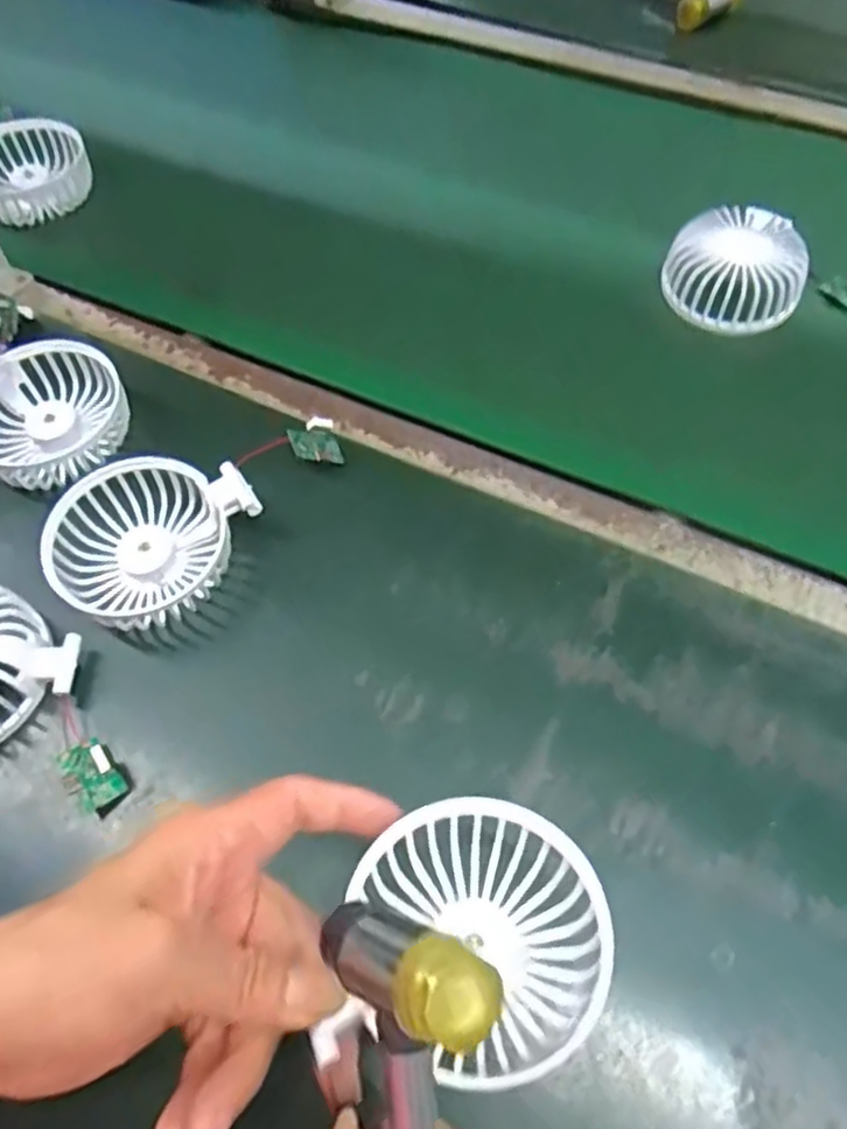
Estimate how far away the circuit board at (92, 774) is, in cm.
35.9
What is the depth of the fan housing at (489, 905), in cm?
27.7
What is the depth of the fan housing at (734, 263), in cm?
51.7
